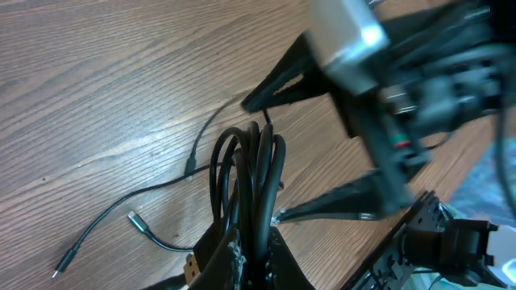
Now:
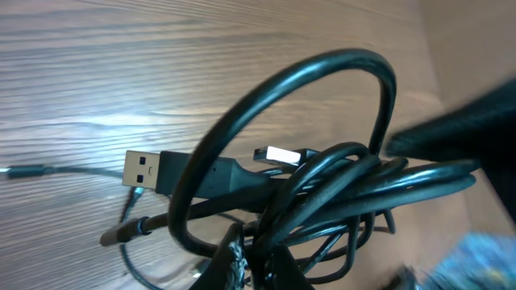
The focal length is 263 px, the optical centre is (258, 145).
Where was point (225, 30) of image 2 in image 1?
[188, 37]
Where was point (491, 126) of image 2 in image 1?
moved
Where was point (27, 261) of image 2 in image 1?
[99, 266]
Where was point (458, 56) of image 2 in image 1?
out of view
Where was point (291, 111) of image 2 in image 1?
hidden
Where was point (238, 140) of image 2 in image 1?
hidden
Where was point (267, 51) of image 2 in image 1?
[232, 40]
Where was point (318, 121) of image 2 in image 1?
hidden
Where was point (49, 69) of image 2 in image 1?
[61, 126]
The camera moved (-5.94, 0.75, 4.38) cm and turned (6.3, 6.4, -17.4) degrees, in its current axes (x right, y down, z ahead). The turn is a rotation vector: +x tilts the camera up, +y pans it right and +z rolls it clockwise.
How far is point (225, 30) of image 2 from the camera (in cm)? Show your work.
In image 1: (188, 37)
Lens distortion: small
Corrected for the turn = (188, 37) rotated by (-6.3, -6.4, 17.4) degrees = (191, 47)
Disparity in x = 191 - 225 = -34 px
Pixels from centre = 191 - 258 = -67 px
Depth = (focal length · move right - pixels from centre · move ahead) / disparity = (263 · (-5.94) - (-67) · 4.38) / (-34) = (-1562.22 - (-293.46)) / (-34) = -1268.76 / (-34) = 37.3 cm
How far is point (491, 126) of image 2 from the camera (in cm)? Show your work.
In image 1: it moved, so can't triangulate
Estimated depth ≈ 13.5 cm
